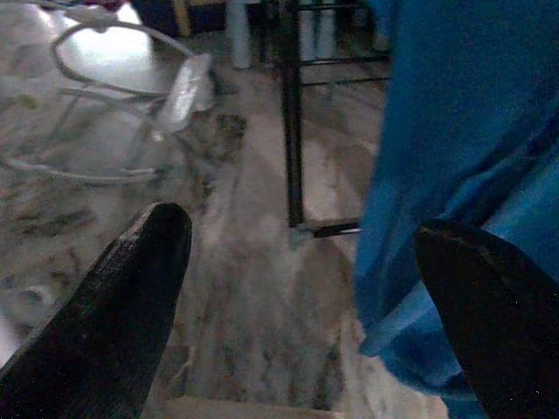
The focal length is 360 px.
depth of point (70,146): 1040mm
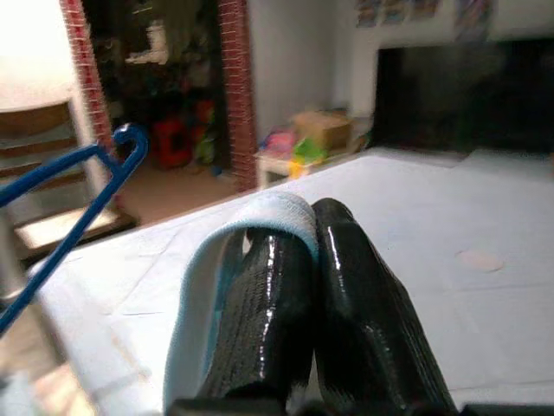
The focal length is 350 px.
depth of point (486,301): 322mm
